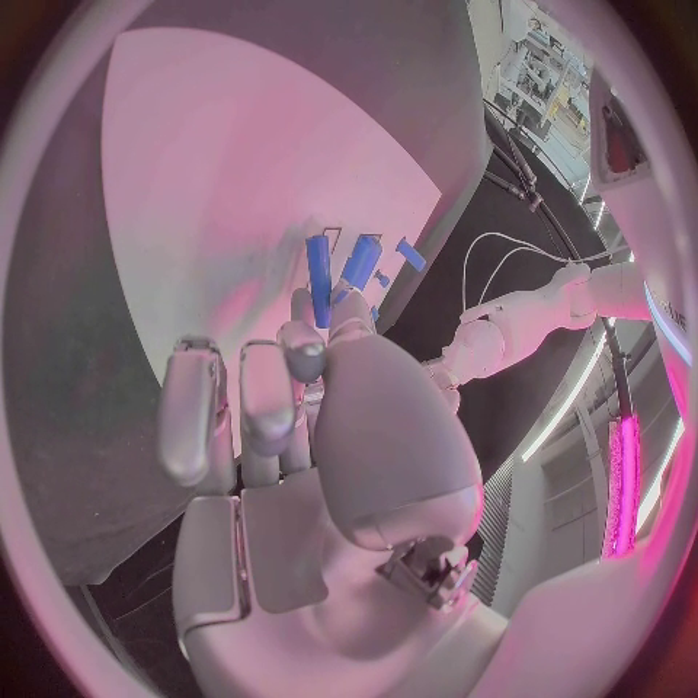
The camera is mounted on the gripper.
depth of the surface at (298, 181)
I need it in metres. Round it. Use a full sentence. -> In camera coordinates, the surface at (298, 181) has a depth of 0.09 metres.
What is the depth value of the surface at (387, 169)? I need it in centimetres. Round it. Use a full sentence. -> The surface at (387, 169) is at a depth of 14 centimetres.
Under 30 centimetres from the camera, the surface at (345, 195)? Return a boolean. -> True
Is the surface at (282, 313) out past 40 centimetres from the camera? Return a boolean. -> False
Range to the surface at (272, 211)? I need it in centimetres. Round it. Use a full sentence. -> Relative to the camera, the surface at (272, 211) sits at a depth of 10 centimetres.
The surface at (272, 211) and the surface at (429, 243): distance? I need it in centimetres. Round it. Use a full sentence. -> The distance of the surface at (272, 211) from the surface at (429, 243) is about 45 centimetres.
